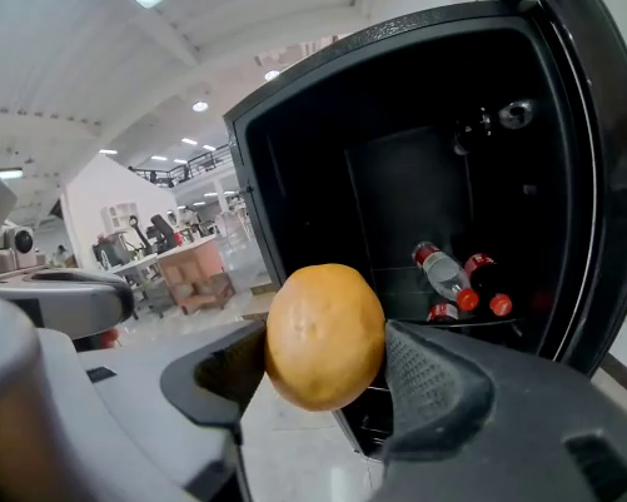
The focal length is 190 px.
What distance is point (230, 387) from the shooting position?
3.19 inches

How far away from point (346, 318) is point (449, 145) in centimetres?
45.3

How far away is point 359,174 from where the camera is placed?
1.483ft

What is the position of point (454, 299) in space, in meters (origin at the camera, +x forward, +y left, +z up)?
(0.282, -0.245, -0.091)

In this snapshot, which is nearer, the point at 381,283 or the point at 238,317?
the point at 381,283

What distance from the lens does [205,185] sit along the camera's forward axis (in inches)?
248.13

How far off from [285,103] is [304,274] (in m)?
0.191

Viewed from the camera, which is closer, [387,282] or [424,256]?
[424,256]

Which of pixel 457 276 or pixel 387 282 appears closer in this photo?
pixel 457 276

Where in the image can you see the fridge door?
(606,155)

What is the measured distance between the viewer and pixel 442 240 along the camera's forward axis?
1.390ft

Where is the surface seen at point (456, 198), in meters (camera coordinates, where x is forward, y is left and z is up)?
(0.368, -0.337, 0.117)

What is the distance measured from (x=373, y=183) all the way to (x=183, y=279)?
230.8 cm

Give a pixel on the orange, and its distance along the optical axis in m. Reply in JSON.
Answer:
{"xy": [326, 337], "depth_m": 0.096}

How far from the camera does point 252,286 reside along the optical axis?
221.9 cm

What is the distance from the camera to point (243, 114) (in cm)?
19.7

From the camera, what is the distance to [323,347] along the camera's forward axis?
0.094 meters

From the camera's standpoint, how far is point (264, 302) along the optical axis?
198.7cm

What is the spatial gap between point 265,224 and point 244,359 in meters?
0.182
